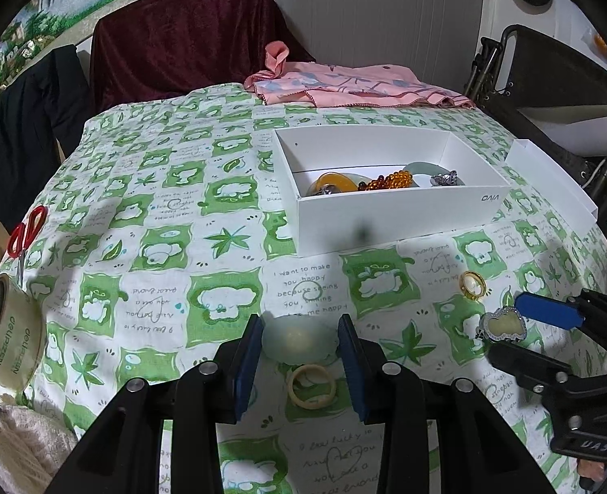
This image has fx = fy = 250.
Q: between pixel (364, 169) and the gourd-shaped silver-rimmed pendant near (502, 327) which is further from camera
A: Comparing pixel (364, 169) with the gourd-shaped silver-rimmed pendant near (502, 327), the object at greater depth is pixel (364, 169).
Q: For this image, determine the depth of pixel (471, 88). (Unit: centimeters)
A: In camera coordinates, pixel (471, 88) has a depth of 57.8 cm.
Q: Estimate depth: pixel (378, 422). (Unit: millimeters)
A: From where the picture was taken, pixel (378, 422) is about 63 mm away.
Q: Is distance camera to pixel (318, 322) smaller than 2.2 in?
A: No
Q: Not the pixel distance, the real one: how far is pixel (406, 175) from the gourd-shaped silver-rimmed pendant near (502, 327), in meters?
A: The distance separating pixel (406, 175) and the gourd-shaped silver-rimmed pendant near (502, 327) is roughly 0.131 m.
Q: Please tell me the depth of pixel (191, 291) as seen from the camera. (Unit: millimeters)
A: Pixel (191, 291) is at a depth of 136 mm.
